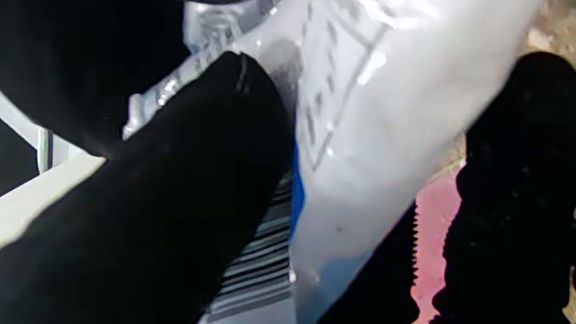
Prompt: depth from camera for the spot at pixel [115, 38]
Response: 15.9 centimeters

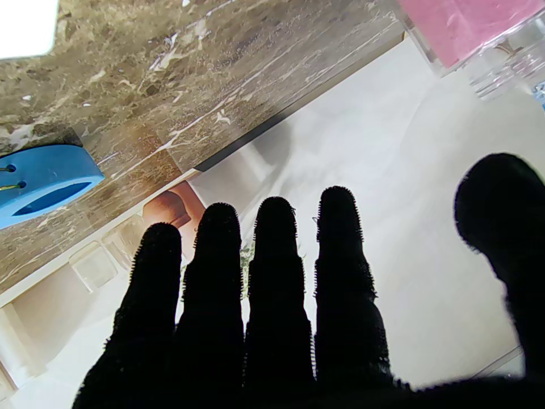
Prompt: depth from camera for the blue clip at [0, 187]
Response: 17.2 centimeters

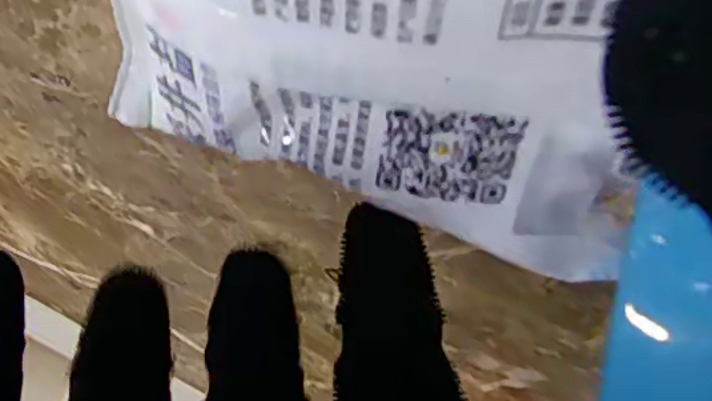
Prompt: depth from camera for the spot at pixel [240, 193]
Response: 21.0 centimeters

